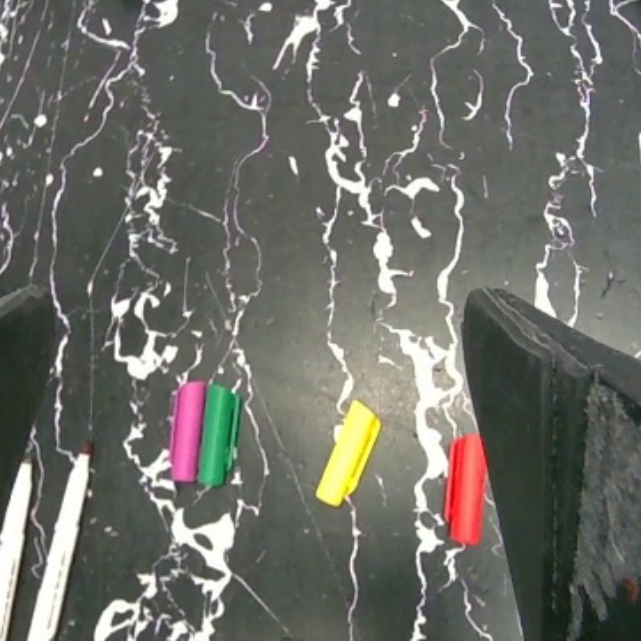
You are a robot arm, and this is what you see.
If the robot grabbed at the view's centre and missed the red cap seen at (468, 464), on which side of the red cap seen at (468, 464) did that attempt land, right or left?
left
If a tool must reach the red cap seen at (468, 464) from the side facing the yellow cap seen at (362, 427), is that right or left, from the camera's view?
left
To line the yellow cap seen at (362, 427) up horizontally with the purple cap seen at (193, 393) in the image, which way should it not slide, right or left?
right
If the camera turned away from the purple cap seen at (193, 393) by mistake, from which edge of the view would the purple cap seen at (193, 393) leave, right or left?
left
